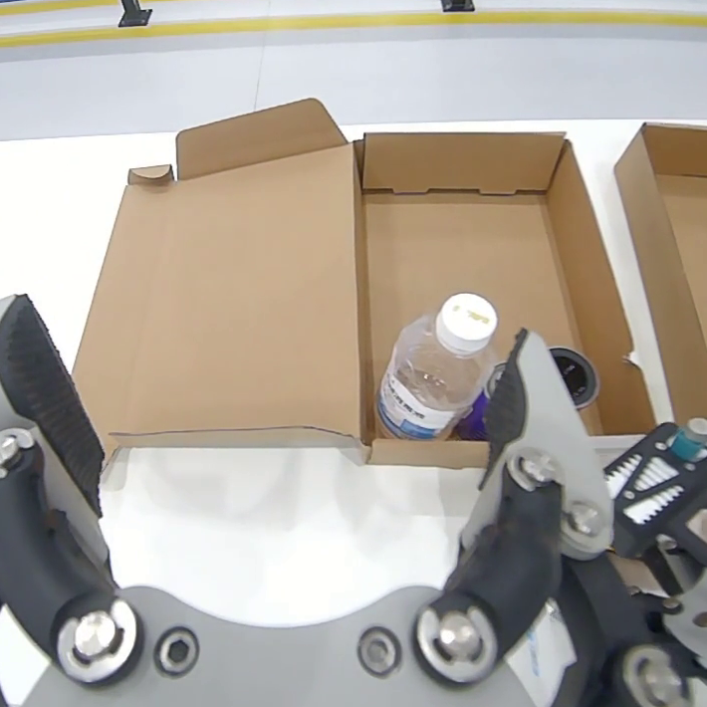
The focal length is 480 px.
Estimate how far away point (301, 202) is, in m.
0.474
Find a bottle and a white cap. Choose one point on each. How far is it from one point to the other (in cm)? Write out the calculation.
Bottle: pixel (441, 360), depth ≈ 28.5 cm
White cap: pixel (468, 321), depth ≈ 26.1 cm
Gap in the image plane ≈ 2.5 cm
Depth gap = 28.5 − 26.1 = 2.4 cm
Distance = √(gap in the image plane² + depth gap²) = √(2.5² + 2.4²) = 3.5 cm
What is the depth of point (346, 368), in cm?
37.6
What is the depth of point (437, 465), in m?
0.396
